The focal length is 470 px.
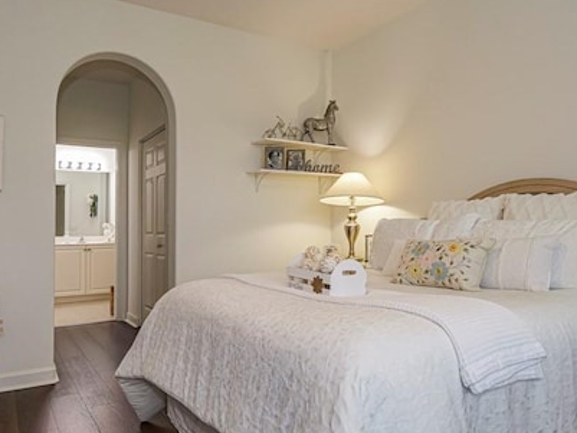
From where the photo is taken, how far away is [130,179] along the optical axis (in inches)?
211

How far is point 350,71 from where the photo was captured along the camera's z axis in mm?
4371

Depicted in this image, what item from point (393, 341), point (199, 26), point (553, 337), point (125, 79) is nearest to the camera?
point (393, 341)

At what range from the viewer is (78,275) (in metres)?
6.38

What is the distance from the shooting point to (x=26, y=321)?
3062 mm

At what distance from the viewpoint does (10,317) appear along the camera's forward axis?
3.02 m

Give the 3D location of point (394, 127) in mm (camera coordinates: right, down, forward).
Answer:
(864, -721, 3916)

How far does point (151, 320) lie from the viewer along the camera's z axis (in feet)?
7.51

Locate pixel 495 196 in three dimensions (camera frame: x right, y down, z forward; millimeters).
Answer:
(1305, -121, 3029)

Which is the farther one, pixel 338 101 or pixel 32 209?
pixel 338 101

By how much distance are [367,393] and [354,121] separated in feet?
11.3

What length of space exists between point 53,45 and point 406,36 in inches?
103

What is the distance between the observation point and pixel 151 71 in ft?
12.1

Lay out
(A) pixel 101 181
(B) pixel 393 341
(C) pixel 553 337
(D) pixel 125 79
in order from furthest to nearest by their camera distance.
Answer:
1. (A) pixel 101 181
2. (D) pixel 125 79
3. (C) pixel 553 337
4. (B) pixel 393 341

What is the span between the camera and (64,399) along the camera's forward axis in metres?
2.79

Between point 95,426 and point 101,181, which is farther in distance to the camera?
point 101,181

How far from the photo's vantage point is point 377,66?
408 cm

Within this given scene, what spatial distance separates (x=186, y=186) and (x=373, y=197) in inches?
59.1

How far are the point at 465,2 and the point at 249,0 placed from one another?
153 cm

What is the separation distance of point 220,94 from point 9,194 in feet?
5.90

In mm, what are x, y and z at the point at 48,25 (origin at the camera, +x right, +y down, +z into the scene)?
(-1657, -1310, 3240)

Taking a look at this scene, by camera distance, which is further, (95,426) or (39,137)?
(39,137)

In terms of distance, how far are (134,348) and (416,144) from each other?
2.57 metres
